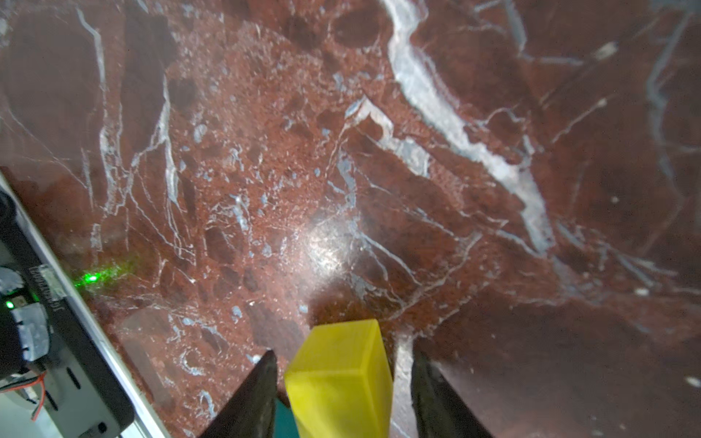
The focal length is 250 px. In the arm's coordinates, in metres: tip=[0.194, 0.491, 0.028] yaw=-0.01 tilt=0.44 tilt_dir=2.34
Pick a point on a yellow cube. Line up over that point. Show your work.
Yellow cube: pixel (337, 376)
Going straight down, the gripper lands at: (338, 361)
Offset right in the image ≈ 0.005 m
Offset up in the image ≈ 0.008 m, after correcting for the viewing angle (in raw pixels, the point is below the landing spot)
Image right, in the arm's axes = (cos(yaw), sin(yaw)) = (cos(-0.01), sin(-0.01)) = (1.000, -0.010)
Image up, in the arm's axes = (-sin(yaw), cos(yaw)) = (0.010, 1.000)
Move = offset right × image right + offset up × image up = 0.005 × (1.000, -0.010) + 0.008 × (0.010, 1.000) = (0.005, 0.008) m
Target = tip + move = (0.194, 0.491) + (0.005, 0.008) = (0.199, 0.499) m
Length of the move = √(0.005² + 0.008²) = 0.009 m
Lined up already (within 0.02 m)? 0.009 < 0.02, so yes
